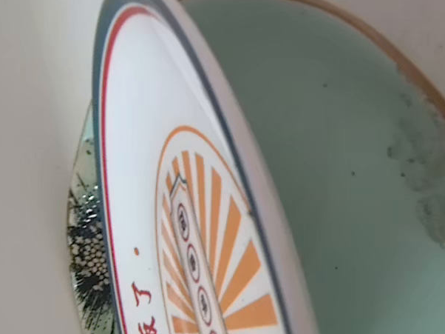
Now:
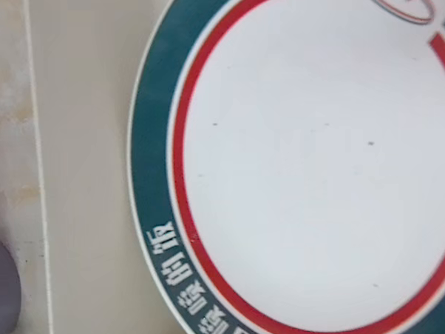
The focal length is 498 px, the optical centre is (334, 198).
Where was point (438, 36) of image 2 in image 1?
moved
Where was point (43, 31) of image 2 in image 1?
out of view
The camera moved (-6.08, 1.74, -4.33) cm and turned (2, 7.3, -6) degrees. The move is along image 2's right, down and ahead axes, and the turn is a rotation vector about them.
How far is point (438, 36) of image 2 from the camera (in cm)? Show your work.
In image 1: it moved, so can't triangulate
Depth: about 17.6 cm
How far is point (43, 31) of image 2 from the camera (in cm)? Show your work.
In image 1: out of view, so can't triangulate
Depth: about 20.9 cm
